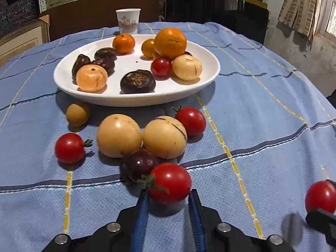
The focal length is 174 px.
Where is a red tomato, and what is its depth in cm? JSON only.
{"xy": [169, 183], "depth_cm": 11.0}
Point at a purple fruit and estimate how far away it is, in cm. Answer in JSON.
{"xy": [139, 163], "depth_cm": 12.7}
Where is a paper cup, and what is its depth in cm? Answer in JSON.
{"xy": [127, 21], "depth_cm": 37.7}
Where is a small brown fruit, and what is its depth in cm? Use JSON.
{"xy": [77, 114], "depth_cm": 16.5}
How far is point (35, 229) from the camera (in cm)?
10.5
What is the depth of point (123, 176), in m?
0.136
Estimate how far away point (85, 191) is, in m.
0.134
